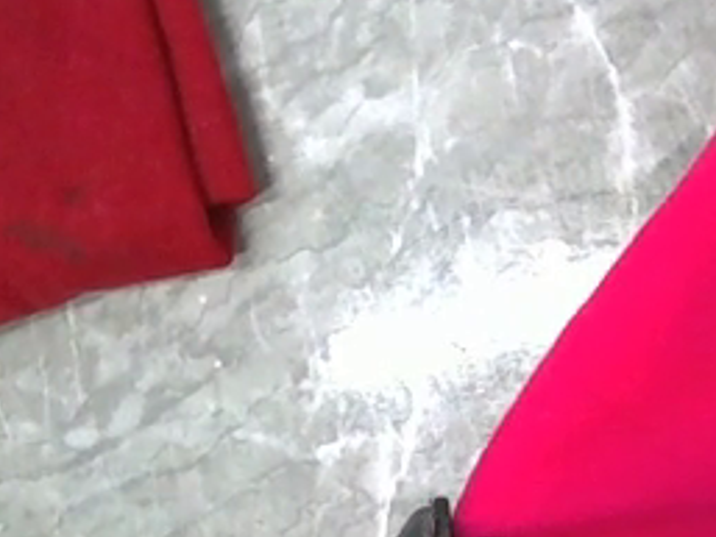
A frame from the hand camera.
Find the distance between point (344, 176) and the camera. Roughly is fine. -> About 10 inches.
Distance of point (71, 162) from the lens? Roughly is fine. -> About 10 inches.
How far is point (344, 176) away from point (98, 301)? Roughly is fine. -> About 3 inches.
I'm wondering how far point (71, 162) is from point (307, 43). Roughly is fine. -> About 2 inches.
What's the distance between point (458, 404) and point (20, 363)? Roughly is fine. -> About 5 inches.
